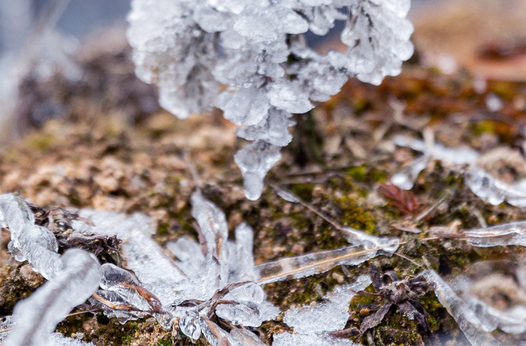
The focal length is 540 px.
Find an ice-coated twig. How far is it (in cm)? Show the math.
Position in the image: (317, 263)
Endpoints: (260, 275), (397, 246)
Apparent span = √((397 - 260)² + (275 - 246)²) = 140 px
Physical span ≈ 4.3 cm
Distance = focal length · physical span / apparent span = 540 · 4.3 / 140 = 16.6 cm
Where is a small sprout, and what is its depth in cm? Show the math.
Position in the image: (397, 298)
Endpoints: (358, 293), (418, 301)
Apparent span = √((418 - 358)² + (301 - 293)²) = 61 px
Physical span ≈ 1.7 cm
Distance = focal length · physical span / apparent span = 540 · 1.7 / 61 = 15.0 cm
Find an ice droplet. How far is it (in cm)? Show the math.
Position in the image: (256, 165)
Endpoints: (247, 197), (263, 141)
Apparent span = √((263 - 247)² + (197 - 141)²) = 58 px
Physical span ≈ 1.9 cm
Distance = focal length · physical span / apparent span = 540 · 1.9 / 58 = 17.7 cm
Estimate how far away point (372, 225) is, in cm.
17.8
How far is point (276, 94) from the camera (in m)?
0.159
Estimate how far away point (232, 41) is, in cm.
15.8
